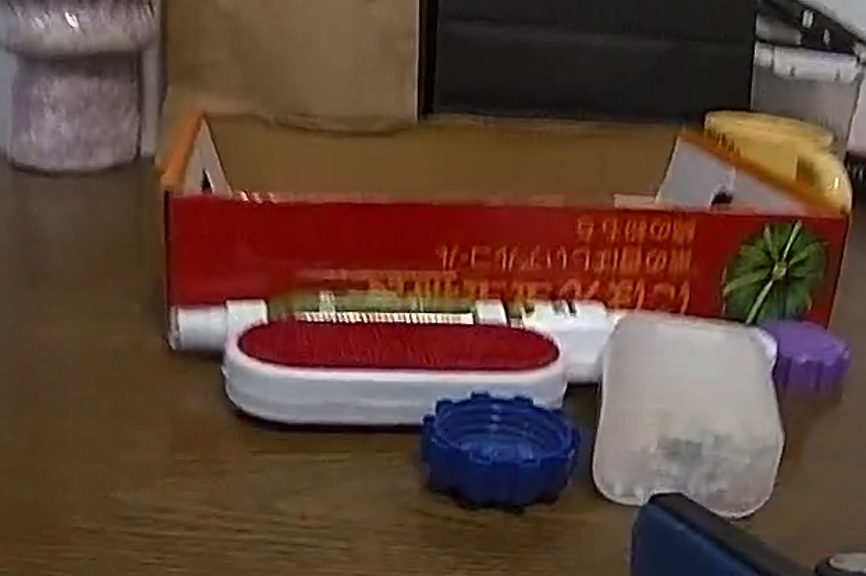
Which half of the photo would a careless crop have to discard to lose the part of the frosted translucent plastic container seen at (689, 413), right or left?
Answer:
Right
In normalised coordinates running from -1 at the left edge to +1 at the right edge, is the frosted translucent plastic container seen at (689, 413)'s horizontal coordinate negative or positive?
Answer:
Positive
